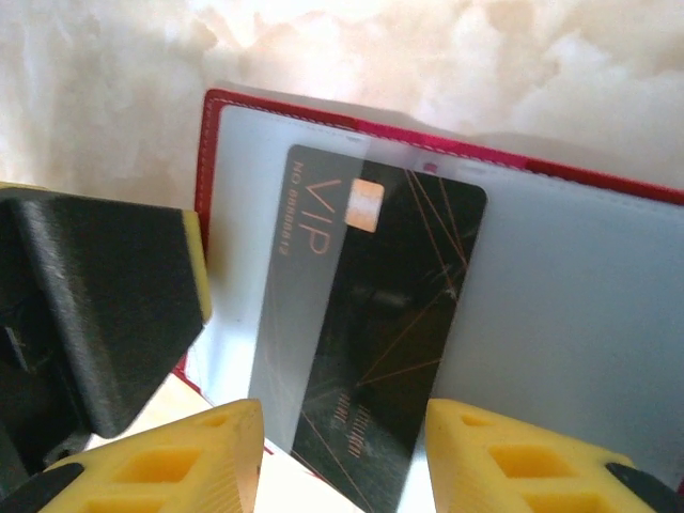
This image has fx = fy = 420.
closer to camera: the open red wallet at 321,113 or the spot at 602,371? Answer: The spot at 602,371
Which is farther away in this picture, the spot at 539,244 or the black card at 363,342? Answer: The black card at 363,342
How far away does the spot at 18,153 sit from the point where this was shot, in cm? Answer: 21.7cm
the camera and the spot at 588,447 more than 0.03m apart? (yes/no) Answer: Yes
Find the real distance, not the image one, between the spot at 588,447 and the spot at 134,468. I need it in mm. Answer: 74mm
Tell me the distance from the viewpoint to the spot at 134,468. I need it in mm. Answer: 67mm
